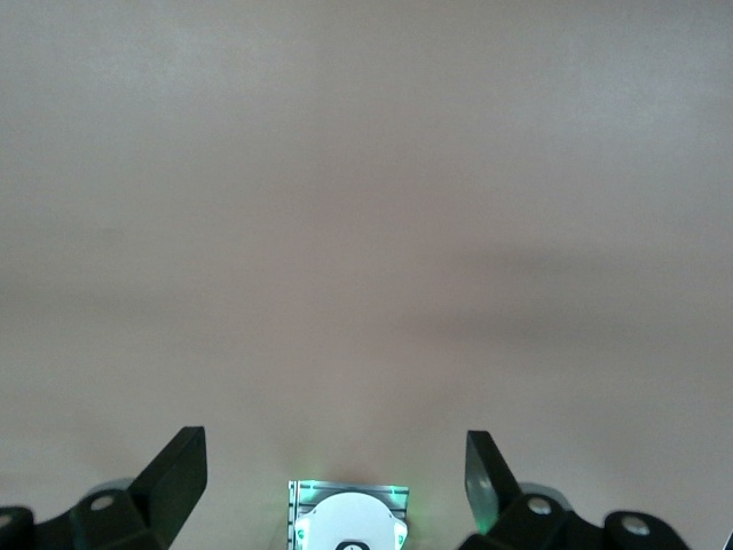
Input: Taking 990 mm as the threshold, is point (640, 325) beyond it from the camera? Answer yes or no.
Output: No.
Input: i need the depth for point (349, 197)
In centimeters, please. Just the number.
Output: 57.7
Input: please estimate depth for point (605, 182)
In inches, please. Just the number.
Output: 22.6
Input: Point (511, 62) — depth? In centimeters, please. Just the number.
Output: 52.8
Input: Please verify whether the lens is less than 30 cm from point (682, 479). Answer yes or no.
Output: No.
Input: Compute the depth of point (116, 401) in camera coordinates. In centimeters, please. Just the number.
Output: 66.7
